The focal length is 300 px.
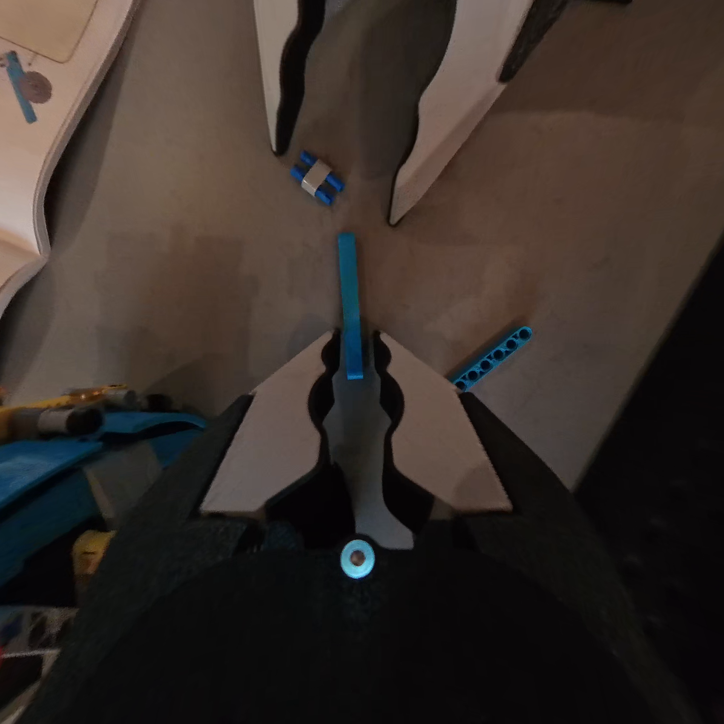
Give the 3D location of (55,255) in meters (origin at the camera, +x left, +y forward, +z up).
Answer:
(0.152, 0.151, 0.053)

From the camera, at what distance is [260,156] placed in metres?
0.149

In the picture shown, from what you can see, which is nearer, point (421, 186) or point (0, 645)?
point (0, 645)

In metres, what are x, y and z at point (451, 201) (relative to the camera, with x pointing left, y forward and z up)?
(-0.044, 0.151, 0.080)

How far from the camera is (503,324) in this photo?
156 mm

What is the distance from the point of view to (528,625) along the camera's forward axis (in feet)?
0.145

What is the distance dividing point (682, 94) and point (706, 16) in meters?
0.036

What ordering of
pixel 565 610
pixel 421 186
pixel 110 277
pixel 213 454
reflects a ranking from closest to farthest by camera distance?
pixel 565 610
pixel 213 454
pixel 421 186
pixel 110 277

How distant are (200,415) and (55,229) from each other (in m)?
0.115

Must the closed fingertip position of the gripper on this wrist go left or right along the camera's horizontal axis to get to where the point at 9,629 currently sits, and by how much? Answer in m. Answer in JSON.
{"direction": "left", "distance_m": 0.068}

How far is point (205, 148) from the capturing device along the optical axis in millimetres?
148

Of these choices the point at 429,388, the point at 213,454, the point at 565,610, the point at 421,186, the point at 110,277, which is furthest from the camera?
the point at 110,277

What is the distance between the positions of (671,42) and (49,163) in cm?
29.5

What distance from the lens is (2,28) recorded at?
0.136 metres

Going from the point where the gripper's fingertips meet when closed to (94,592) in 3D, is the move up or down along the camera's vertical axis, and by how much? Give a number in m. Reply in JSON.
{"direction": "down", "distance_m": 0.053}

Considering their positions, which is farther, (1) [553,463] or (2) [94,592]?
(1) [553,463]

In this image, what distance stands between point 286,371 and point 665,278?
0.634 feet

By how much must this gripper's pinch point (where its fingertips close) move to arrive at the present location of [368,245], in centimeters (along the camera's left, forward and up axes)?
(-0.3, 0.0, 4.4)

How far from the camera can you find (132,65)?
0.145 m

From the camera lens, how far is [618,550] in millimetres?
145

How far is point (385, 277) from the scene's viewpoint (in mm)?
154

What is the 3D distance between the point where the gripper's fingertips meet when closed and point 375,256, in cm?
3.9

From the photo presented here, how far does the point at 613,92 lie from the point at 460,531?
21.3 centimetres

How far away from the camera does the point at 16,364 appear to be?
15.5cm

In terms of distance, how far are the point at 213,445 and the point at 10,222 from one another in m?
0.165

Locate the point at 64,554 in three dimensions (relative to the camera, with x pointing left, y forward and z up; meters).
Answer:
(0.076, 0.078, -0.049)

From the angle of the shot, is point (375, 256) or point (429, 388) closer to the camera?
point (429, 388)
